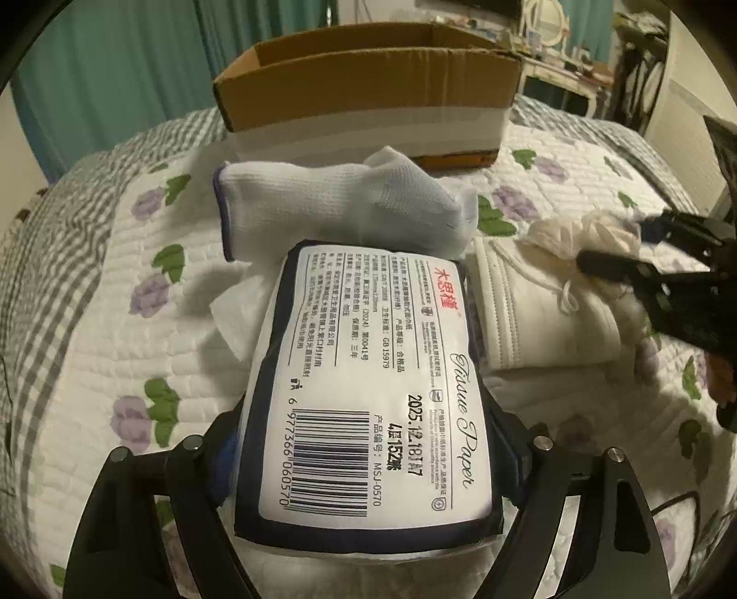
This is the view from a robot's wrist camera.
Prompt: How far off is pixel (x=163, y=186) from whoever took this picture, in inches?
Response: around 8.5 inches

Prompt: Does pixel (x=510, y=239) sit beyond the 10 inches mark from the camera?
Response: no

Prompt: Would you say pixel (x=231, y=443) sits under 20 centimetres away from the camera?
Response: yes

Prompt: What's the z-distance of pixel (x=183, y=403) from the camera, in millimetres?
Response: around 137 millimetres

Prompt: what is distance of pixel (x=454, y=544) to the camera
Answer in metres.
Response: around 0.055 metres

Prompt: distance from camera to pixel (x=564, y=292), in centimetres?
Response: around 13.8 centimetres

